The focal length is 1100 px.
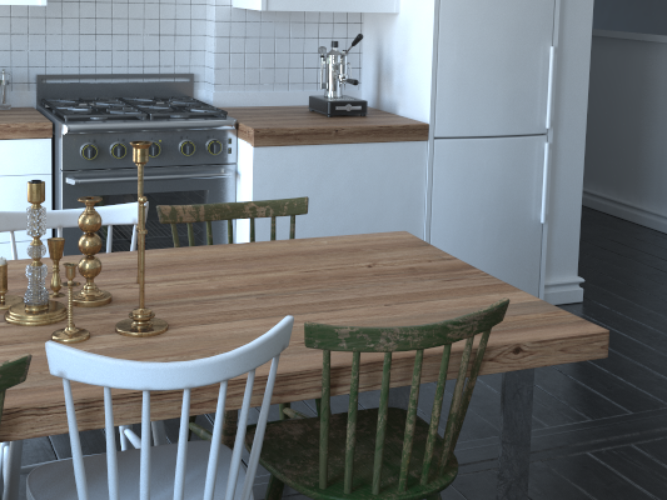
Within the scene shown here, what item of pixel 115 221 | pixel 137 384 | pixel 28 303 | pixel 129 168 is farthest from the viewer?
pixel 129 168

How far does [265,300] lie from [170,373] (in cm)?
73

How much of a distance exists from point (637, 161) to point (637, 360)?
8.83ft

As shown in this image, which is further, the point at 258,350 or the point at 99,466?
the point at 99,466

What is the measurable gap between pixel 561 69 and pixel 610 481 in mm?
2128

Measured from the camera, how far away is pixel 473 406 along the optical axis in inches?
156

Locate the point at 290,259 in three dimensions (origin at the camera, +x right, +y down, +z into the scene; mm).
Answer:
(-116, 23, 3037)

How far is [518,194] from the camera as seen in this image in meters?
4.85

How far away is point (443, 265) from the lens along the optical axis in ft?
9.92

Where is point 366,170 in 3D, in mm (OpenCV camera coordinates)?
(135, -330, 4556)

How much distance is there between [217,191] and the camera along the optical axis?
4512 mm

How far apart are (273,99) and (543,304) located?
2.62 meters

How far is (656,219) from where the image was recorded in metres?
6.73

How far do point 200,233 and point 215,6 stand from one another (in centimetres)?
106

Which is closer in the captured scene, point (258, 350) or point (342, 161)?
point (258, 350)

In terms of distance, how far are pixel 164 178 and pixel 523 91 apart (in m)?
1.59

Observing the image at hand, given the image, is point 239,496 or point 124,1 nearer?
point 239,496

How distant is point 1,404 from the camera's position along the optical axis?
1.93 meters

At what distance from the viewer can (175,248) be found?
3.11 meters

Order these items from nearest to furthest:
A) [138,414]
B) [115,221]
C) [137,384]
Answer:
[137,384] → [138,414] → [115,221]

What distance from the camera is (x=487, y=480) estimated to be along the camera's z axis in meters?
3.40

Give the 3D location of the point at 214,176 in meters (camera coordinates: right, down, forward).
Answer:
(-0.48, -0.30, 4.43)

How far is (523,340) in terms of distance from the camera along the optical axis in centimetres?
241
